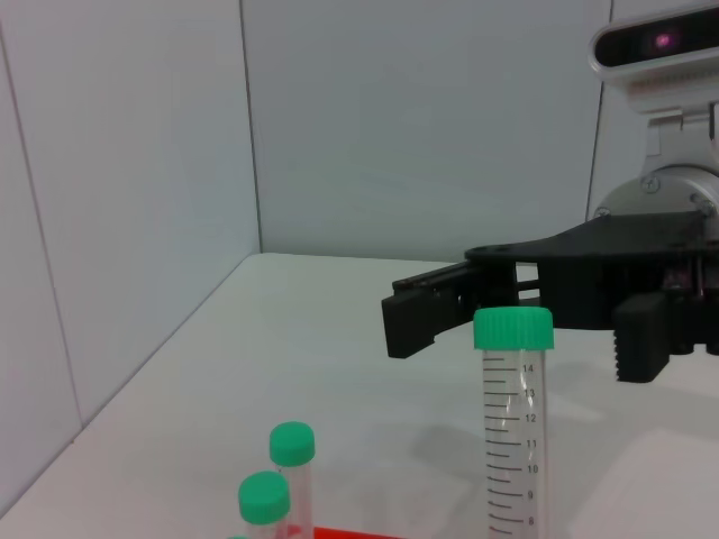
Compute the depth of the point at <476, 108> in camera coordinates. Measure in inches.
28.2in.
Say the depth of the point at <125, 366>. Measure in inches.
21.9in.
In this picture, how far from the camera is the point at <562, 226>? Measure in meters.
0.748m.
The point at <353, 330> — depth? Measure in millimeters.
643mm.
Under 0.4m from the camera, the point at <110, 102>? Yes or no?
No.
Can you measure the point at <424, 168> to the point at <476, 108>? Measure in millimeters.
85mm.
